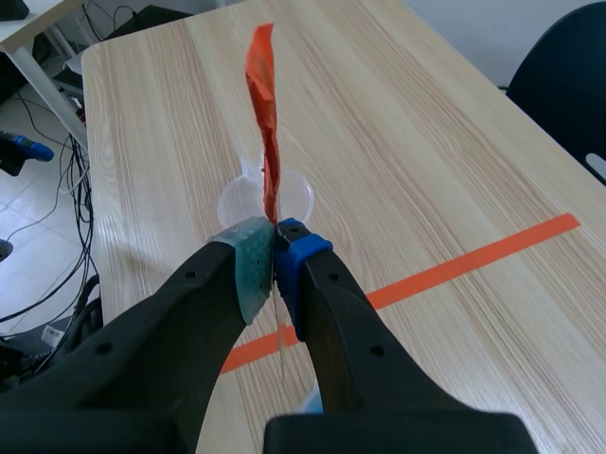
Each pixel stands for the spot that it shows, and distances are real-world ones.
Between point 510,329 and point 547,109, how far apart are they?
42.4 cm

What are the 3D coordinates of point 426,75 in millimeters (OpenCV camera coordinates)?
(188, -241, 590)

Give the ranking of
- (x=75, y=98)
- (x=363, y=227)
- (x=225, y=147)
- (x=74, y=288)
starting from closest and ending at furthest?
1. (x=363, y=227)
2. (x=225, y=147)
3. (x=75, y=98)
4. (x=74, y=288)

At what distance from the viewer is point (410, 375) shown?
0.06 metres

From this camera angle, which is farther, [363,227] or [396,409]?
[363,227]

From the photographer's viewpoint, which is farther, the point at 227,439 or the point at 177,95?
the point at 177,95

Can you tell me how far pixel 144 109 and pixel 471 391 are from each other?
605 millimetres

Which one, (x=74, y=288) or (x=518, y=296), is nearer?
(x=518, y=296)

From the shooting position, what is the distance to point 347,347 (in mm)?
67

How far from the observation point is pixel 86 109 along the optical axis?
619 mm

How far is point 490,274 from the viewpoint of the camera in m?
0.41

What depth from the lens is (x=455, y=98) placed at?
0.56 meters

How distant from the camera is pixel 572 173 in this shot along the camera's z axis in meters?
0.47

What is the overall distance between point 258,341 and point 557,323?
0.31 meters

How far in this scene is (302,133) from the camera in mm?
543

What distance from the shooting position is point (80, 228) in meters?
1.37

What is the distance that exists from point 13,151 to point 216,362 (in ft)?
1.33

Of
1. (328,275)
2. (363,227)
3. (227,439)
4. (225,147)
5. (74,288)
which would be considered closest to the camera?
(328,275)

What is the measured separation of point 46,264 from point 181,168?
1.18 m

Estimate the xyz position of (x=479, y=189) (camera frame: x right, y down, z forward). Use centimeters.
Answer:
(21.5, -4.5, 46.5)

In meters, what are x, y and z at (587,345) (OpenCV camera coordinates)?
(0.273, 0.118, 0.358)

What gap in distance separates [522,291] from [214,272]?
397 mm

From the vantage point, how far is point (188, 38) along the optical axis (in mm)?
705
